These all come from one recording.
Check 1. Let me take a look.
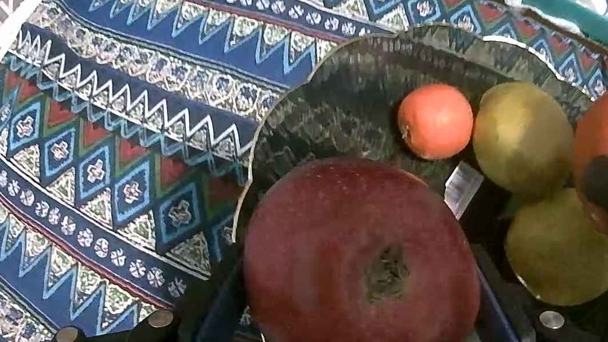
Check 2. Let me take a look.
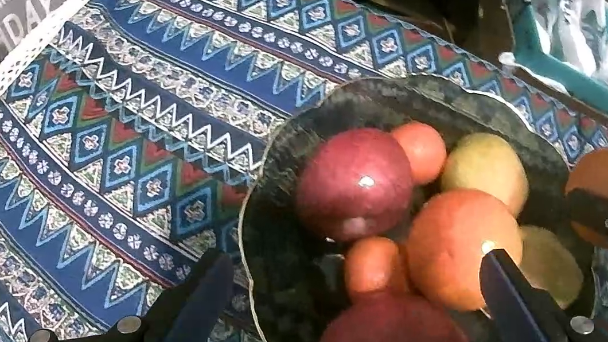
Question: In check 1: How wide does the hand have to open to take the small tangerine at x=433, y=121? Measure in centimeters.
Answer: Around 4.5 centimetres, I'd say.

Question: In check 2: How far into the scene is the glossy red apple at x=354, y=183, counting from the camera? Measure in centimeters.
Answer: I'd say 19.2 centimetres.

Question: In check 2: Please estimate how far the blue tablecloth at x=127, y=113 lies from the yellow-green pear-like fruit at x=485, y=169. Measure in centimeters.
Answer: That's roughly 26.9 centimetres.

